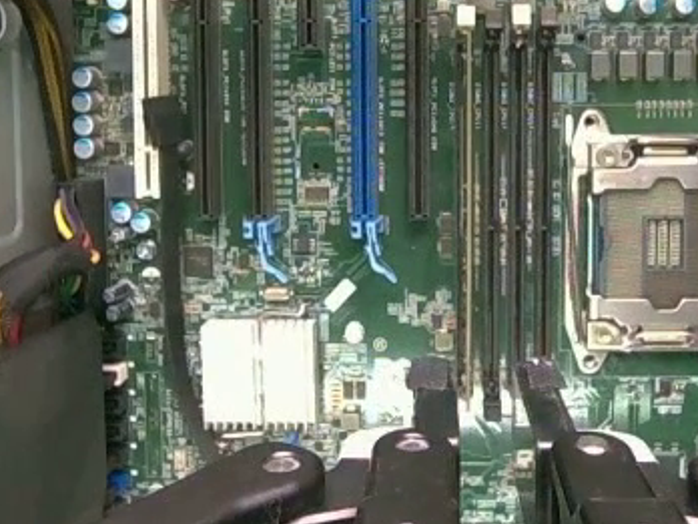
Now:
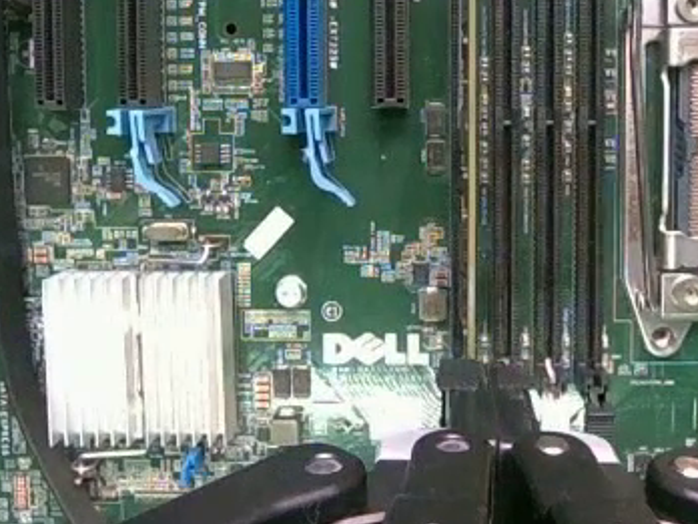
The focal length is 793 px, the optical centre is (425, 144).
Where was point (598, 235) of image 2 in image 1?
[548, 297]
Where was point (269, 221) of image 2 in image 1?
[340, 287]
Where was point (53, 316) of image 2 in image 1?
[206, 348]
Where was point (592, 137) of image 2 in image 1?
[544, 236]
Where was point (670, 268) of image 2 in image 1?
[593, 318]
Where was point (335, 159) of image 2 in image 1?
[384, 250]
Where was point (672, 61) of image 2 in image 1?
[594, 190]
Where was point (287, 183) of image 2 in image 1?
[352, 264]
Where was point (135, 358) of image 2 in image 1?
[258, 374]
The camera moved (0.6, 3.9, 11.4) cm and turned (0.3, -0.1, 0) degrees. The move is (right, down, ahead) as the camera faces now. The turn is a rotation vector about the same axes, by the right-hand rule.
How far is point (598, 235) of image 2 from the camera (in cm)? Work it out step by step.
In image 1: (548, 297)
Lens distortion: small
Without the rotation = (548, 297) rotated by (-0.3, 0.1, 0) degrees = (550, 301)
Disparity in y = 301 - 235 = 66 px
Pixels from centre = 301 - 144 = 157 px
Depth = (focal length * move down - pixels from centre * move ahead) / disparity = (793 * 3.9 - 157 * 11.4) / 66 = (3092.7 - 1789.8) / 66 = 1302.9 / 66 = 19.7 cm
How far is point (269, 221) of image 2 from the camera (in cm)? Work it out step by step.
In image 1: (340, 287)
Lens distortion: small
Without the rotation = (340, 287) rotated by (-0.3, 0.1, 0) degrees = (341, 291)
Disparity in x = 341 - 269 = 72 px
Pixels from centre = 341 - 425 = -84 px
Depth = (focal length * move right - pixels from centre * move ahead) / disparity = (793 * 0.6 - (-84) * 11.4) / 72 = (475.8 - (-957.6)) / 72 = 1433.4 / 72 = 19.9 cm
